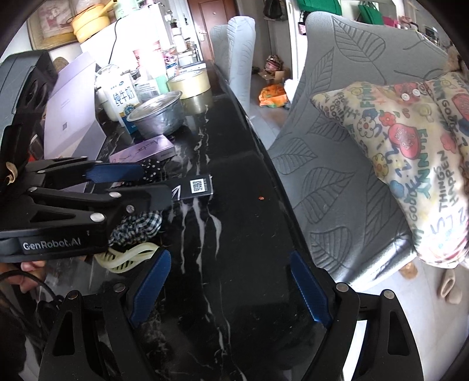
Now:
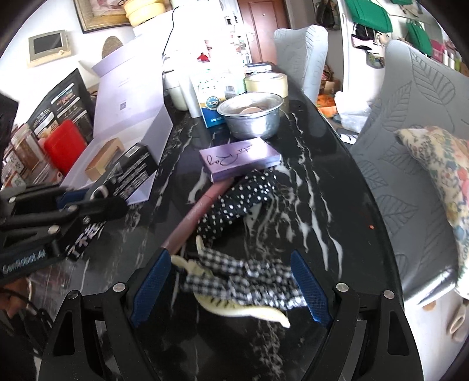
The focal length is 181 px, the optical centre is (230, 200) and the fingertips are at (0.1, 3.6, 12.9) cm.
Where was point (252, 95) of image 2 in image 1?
[161, 96]
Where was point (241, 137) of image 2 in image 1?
[147, 138]
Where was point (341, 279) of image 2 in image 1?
[218, 255]
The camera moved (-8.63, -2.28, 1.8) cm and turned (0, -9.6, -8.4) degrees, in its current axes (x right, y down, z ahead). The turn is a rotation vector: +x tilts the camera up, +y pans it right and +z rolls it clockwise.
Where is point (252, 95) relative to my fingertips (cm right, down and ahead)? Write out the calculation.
Same point in image 1: (161, 96)
Lens distortion: too large to triangulate
Depth by eye ≈ 26.6 cm
Right of the camera ≈ 3.7 cm
Down from the camera ≈ -17.7 cm
From the fingertips = (right, down, depth) - fingertips = (3.7, -17.7, 26.6) - (0.1, 3.6, 12.9) = (3.6, -21.3, 13.7) cm
If I closed now, would that point be between the fingertips? no
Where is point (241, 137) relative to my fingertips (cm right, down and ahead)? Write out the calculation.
Same point in image 1: (147, 138)
Lens distortion: too large to triangulate
Depth by eye ≈ 25.3 cm
Right of the camera ≈ 1.6 cm
Down from the camera ≈ -9.1 cm
From the fingertips = (right, down, depth) - fingertips = (1.6, -9.1, 25.3) - (0.1, 3.6, 12.9) = (1.5, -12.7, 12.4) cm
If I closed now, would that point be between the fingertips? no
